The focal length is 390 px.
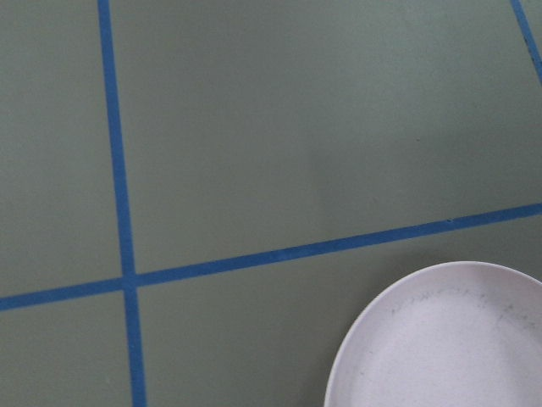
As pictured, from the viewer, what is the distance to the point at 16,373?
280mm

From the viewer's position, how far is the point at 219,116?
337 mm

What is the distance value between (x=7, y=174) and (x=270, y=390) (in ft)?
0.87

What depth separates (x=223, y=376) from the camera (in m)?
0.29

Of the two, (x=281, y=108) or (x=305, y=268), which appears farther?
(x=281, y=108)

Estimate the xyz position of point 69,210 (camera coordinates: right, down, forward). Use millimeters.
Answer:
(-158, 4, 309)

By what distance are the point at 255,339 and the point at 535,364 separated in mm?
223

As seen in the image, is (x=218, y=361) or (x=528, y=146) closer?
(x=218, y=361)

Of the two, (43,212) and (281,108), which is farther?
(281,108)

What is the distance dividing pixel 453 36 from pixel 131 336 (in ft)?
1.28

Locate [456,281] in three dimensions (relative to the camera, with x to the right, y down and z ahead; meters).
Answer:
(0.144, 0.059, 0.308)

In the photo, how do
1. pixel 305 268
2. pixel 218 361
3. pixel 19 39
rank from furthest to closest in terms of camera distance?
1. pixel 19 39
2. pixel 305 268
3. pixel 218 361

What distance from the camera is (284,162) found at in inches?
13.14

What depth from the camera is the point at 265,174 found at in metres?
0.33

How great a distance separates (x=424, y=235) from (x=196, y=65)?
24.4 cm

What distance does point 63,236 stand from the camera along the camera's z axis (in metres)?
0.30

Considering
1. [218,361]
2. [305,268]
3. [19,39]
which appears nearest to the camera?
[218,361]

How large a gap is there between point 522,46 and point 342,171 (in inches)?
8.95

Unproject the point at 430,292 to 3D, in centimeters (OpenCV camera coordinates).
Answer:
(12.4, 6.7, 30.8)

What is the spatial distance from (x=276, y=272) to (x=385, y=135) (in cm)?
15.4

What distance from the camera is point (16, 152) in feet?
1.03

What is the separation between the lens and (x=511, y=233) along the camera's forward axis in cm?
33.7

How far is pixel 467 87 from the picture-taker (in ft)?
1.20
